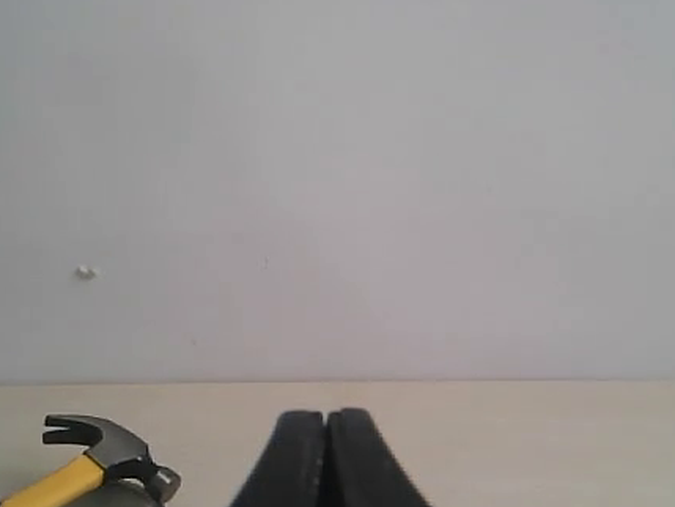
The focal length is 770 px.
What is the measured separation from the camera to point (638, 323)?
24.27 inches

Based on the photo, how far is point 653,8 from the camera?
0.51 m

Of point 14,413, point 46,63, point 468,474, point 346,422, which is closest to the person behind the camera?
point 346,422

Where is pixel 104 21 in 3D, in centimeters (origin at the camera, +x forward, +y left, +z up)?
(60.6, 18.3, 18.2)

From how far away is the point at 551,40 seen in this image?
534 mm

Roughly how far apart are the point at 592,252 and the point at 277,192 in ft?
0.83

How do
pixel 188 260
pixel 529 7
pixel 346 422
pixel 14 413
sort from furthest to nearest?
pixel 14 413 > pixel 188 260 > pixel 529 7 > pixel 346 422

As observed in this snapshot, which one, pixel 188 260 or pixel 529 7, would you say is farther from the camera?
pixel 188 260

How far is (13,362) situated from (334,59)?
48.3 centimetres

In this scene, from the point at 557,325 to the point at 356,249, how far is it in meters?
0.17

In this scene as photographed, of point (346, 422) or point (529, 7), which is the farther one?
point (529, 7)

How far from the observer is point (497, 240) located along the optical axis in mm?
612

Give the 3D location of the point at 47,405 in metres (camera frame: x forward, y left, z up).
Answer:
(0.768, 0.288, -0.151)

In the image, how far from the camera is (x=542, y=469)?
564 mm

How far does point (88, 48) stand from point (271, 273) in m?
0.24

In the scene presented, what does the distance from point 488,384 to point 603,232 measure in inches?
6.50

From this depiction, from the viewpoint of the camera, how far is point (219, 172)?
0.64 meters

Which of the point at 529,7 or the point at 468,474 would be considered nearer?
the point at 529,7

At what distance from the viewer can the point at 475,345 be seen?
2.170 feet

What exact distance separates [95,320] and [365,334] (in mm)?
271

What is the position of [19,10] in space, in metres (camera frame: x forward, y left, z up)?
(0.620, 0.255, 0.195)

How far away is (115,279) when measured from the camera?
72.4 cm

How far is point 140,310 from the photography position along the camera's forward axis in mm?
734
